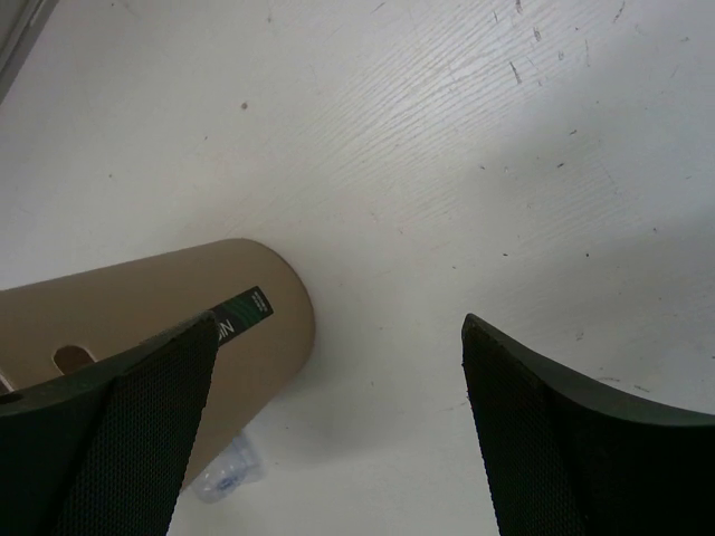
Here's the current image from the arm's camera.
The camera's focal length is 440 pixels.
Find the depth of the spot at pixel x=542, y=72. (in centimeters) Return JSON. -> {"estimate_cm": 28.4}
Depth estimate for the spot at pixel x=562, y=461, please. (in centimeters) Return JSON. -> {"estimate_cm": 7.5}
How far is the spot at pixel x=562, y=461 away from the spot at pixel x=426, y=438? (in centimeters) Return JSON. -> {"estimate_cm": 35.5}
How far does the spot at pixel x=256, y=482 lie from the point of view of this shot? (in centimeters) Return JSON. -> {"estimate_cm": 53.9}
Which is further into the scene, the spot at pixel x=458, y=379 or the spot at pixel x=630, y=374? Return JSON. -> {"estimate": "spot at pixel x=458, y=379"}
